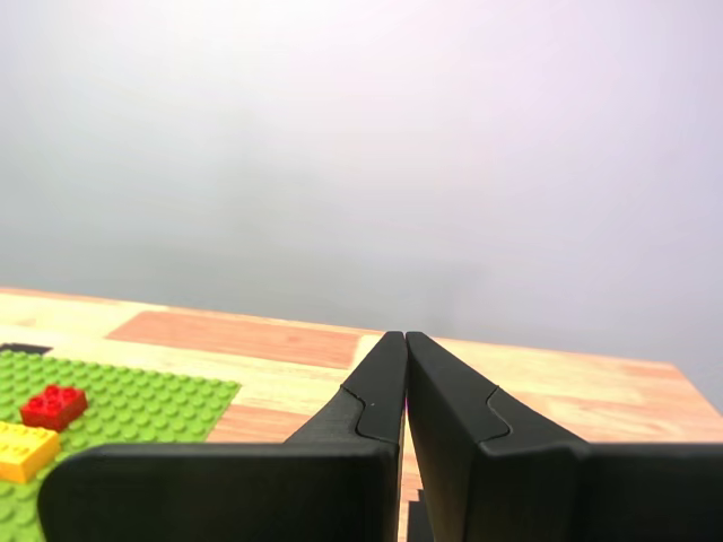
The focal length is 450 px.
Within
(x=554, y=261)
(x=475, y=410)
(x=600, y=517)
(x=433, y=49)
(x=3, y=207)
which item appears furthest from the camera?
(x=3, y=207)

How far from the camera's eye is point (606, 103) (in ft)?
2.907

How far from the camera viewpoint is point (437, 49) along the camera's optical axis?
898 millimetres

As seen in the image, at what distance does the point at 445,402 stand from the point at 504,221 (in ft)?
3.212

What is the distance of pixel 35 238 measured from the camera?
1.179 metres

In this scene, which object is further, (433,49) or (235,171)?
(235,171)

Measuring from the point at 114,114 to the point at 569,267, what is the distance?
1112mm

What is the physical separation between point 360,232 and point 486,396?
0.991m

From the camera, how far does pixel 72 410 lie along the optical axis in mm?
369

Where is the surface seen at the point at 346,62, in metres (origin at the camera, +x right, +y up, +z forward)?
(-0.048, 0.437, 0.932)

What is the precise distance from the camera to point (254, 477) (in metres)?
0.035

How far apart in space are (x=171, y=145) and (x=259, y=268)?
1.165 feet

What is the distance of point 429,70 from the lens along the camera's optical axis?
0.915 meters

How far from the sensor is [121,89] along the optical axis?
101.5cm

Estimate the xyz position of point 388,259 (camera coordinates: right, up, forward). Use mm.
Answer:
(45, 28, 1068)

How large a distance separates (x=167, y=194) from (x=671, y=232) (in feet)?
3.789

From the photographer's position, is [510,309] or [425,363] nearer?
[425,363]

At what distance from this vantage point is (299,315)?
3.774 ft

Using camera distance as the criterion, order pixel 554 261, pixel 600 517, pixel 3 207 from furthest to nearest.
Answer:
pixel 3 207 → pixel 554 261 → pixel 600 517

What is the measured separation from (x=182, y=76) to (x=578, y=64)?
0.838 m

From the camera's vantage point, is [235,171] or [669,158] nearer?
[669,158]

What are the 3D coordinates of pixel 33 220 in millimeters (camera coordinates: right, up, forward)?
(-883, 132, 1161)

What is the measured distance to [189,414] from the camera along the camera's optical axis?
384mm
